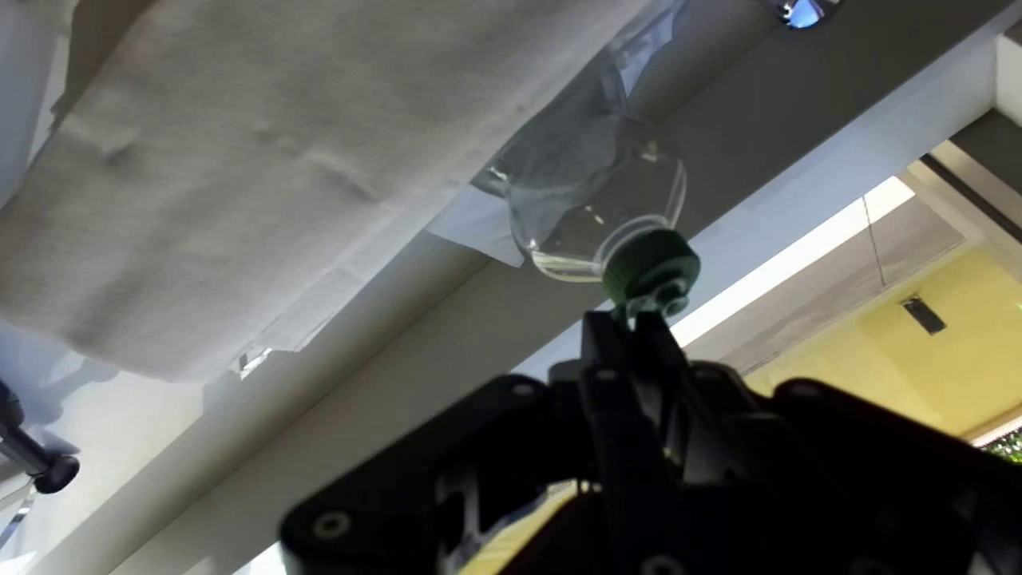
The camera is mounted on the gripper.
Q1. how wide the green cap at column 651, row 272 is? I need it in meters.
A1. about 0.028 m

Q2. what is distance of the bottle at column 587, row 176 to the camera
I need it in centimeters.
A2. about 20.4 cm

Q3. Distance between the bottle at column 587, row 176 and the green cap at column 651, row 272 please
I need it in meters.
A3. about 0.046 m

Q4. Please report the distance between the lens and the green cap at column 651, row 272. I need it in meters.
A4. about 0.178 m

